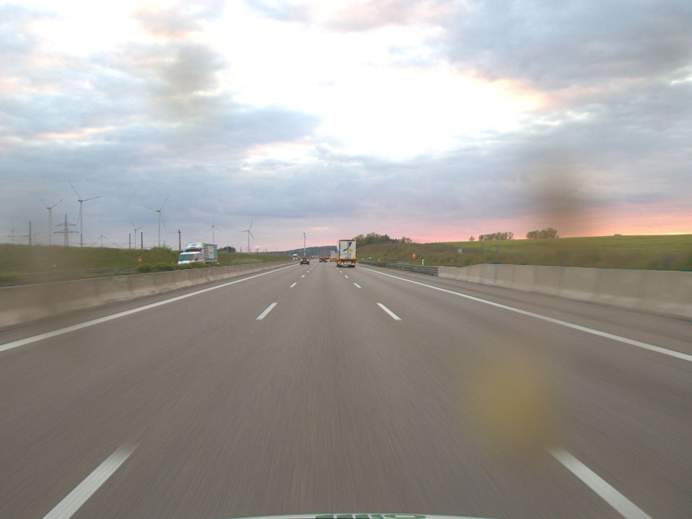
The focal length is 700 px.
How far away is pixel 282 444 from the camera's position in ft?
18.6

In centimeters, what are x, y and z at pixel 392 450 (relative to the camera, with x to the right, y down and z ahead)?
(36, 142, 547)

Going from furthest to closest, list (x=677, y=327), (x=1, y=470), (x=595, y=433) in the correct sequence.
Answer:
(x=677, y=327)
(x=595, y=433)
(x=1, y=470)

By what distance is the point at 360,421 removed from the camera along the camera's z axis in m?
6.34

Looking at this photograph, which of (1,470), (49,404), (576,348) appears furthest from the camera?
(576,348)

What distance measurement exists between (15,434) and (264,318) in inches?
432

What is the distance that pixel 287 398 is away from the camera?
7.32 metres

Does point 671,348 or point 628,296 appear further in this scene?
point 628,296

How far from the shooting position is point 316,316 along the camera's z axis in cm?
1743

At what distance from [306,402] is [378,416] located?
0.91 m

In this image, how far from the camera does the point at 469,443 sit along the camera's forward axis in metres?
5.75

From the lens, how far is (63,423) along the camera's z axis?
6131mm

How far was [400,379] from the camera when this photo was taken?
8.64m

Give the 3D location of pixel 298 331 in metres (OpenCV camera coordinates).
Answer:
(-0.96, 1.37, 13.88)

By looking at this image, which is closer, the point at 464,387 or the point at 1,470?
the point at 1,470

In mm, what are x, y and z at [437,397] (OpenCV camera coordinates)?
(986, 1409, 7525)

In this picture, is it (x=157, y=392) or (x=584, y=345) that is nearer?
(x=157, y=392)

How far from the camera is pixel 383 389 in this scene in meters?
7.97

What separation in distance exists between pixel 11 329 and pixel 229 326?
4.22 meters

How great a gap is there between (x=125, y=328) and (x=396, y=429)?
925cm

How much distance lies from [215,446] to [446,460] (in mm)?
1792

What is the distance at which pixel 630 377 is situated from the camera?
29.2ft

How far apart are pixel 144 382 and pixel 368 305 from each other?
13.4 m
